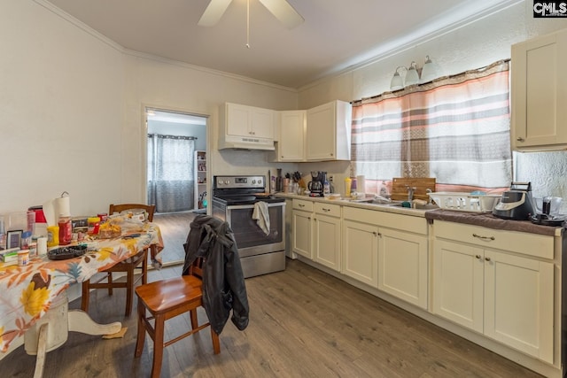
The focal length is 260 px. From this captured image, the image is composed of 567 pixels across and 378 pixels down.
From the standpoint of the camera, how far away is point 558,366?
59.0 inches

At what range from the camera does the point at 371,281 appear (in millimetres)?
2537

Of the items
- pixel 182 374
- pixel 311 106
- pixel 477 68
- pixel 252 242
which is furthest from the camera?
pixel 311 106

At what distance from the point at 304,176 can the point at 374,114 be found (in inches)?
59.8

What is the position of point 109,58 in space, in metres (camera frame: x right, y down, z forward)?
(-1.87, -1.40, 2.81)

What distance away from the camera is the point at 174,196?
24.0 feet

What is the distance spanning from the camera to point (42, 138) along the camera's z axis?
84.6 inches

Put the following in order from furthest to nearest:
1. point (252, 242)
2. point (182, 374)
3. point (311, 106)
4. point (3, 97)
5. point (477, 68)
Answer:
point (311, 106), point (252, 242), point (477, 68), point (3, 97), point (182, 374)

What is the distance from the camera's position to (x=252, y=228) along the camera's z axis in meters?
3.15

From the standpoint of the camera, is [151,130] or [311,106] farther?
[151,130]

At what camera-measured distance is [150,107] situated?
3186 millimetres

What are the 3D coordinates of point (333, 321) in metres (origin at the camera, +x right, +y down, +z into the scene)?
(0.41, 1.10, 2.15)

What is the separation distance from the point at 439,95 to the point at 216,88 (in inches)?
108

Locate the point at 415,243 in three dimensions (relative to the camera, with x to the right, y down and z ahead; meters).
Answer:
(1.10, 0.45, 2.17)

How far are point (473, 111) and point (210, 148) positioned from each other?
2.98m

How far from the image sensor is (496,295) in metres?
1.71

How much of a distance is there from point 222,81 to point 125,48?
1.19 metres

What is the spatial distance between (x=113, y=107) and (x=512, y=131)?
365 centimetres

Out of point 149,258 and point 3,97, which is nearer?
point 3,97

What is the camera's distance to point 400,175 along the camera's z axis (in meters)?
2.87

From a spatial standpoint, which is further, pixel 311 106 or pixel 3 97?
pixel 311 106

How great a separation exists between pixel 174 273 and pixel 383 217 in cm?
248

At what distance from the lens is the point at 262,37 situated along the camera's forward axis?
8.91 feet
